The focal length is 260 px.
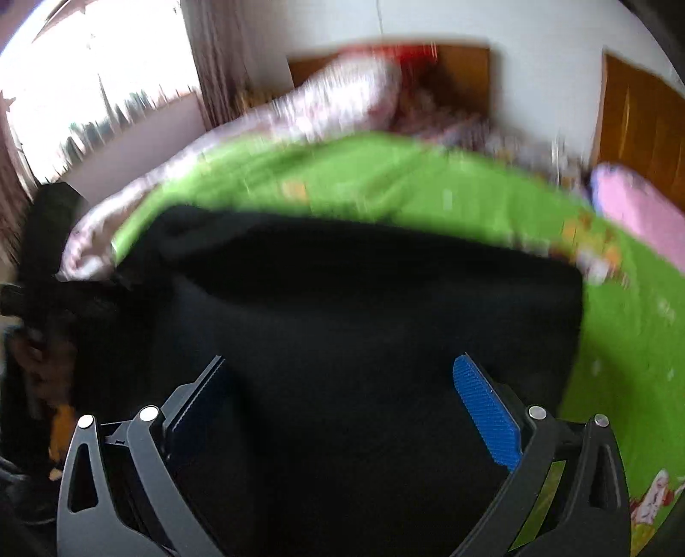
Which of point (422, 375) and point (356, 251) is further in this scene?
point (356, 251)

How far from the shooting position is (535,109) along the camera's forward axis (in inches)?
33.06

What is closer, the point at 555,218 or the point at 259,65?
the point at 555,218

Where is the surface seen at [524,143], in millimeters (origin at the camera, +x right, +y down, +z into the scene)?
(864, -671, 907)

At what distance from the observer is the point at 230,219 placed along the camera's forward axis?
188mm

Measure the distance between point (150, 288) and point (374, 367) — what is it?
168 millimetres

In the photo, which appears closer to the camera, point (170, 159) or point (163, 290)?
point (163, 290)

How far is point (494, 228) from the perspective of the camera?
0.817 feet

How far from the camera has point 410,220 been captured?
273mm

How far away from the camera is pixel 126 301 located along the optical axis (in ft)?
0.478

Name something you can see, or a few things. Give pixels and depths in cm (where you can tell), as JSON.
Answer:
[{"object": "green cartoon cover", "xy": [385, 180], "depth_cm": 34.1}, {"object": "bright window", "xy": [86, 86]}, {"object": "pants", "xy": [364, 300], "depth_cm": 14.6}]

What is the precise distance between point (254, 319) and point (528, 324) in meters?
0.154

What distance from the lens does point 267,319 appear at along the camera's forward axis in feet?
0.476

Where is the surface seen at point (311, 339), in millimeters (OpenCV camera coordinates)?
(-16, 28, 134)

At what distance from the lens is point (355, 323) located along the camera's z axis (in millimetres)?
137

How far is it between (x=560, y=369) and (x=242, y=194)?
1.410 ft

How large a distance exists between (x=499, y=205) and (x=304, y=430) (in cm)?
31.5

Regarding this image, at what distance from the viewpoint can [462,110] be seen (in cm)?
110.9
